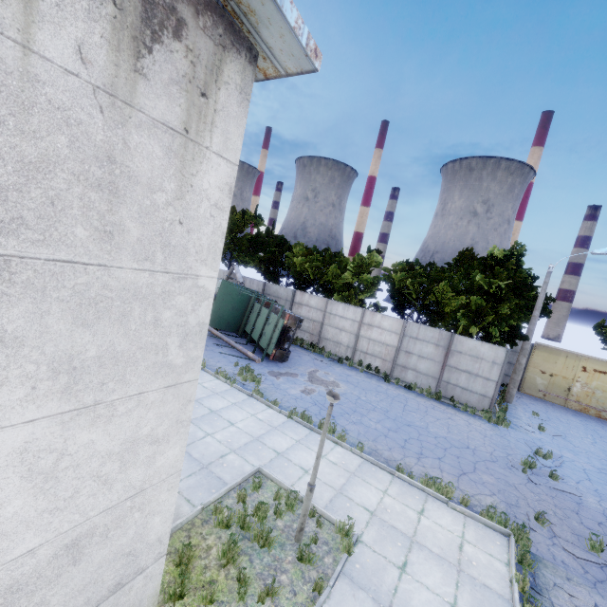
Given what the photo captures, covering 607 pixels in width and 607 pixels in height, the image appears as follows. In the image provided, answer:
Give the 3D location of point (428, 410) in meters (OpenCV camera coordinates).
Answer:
(6.26, 5.36, 15.24)

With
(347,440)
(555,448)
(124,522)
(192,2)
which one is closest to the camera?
(192,2)

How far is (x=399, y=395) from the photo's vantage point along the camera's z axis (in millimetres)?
16328

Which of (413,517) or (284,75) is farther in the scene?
(413,517)

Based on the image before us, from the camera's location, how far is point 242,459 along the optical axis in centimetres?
859

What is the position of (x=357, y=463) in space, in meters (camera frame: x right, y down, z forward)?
(1.70, 5.06, 9.60)

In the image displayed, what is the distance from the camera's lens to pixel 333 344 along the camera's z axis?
842 inches

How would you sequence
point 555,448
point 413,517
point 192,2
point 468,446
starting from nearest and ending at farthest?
point 192,2 → point 413,517 → point 468,446 → point 555,448

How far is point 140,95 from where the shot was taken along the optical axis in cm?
262

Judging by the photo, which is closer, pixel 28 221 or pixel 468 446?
pixel 28 221

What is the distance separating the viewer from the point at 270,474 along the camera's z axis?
26.4ft

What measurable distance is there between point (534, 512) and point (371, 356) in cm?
1145

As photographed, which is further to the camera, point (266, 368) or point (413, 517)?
point (266, 368)

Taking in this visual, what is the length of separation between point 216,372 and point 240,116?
11.7 metres

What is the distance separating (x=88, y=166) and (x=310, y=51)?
2634 millimetres

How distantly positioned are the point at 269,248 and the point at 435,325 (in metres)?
16.5

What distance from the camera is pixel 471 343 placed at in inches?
667

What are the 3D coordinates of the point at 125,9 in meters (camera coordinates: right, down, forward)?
(-1.40, -2.30, 2.38)

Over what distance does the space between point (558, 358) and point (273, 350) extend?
20419mm

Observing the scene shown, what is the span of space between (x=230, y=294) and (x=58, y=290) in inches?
720

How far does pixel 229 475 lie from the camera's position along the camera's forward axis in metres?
7.88

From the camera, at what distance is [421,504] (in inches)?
331

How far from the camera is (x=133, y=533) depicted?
3750 millimetres
